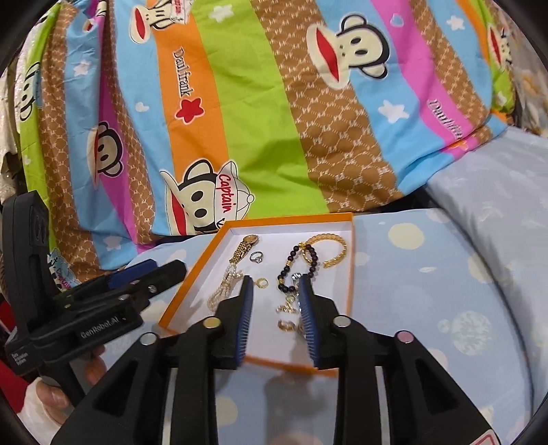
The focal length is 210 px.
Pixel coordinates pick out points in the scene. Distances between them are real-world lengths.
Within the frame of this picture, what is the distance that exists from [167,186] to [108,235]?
11.32 inches

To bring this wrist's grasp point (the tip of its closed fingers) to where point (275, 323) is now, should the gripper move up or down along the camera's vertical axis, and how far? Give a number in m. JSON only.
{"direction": "down", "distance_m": 0.063}

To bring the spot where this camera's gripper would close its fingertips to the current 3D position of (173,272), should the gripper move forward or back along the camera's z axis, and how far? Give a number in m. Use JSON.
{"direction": "forward", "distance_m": 0.020}

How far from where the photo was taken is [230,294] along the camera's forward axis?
26.2 cm

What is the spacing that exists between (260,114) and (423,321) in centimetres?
42.5

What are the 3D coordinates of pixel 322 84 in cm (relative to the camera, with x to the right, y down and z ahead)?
(9.6, -29.9, 35.4)

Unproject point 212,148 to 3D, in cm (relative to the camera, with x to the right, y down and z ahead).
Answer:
(-13.3, -17.2, 41.0)

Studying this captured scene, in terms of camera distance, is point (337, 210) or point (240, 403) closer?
point (240, 403)

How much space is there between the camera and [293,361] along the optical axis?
172 millimetres

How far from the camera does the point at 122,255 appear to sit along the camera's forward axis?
52.2cm

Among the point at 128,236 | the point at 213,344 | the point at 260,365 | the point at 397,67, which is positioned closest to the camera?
the point at 213,344

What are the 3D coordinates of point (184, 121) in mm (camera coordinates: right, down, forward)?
(-204, -245, 398)

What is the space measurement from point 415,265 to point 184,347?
0.797 ft

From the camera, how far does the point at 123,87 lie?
1.161 feet

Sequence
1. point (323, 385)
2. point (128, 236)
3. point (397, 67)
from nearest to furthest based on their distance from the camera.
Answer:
point (323, 385)
point (397, 67)
point (128, 236)

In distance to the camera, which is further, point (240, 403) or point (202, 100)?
point (202, 100)

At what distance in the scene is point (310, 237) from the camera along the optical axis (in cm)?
30.1

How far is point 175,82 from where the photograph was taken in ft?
1.23

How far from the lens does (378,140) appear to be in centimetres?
33.5

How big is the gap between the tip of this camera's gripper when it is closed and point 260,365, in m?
0.10

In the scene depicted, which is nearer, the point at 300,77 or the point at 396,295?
the point at 396,295

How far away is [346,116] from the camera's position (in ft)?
1.12

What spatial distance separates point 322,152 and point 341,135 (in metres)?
0.05

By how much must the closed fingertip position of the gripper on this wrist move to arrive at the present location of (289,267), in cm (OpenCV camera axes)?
(1.6, 1.0, 13.5)

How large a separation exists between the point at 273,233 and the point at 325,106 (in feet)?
0.88

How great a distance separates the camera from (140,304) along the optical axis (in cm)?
11.6

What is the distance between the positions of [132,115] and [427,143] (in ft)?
2.12
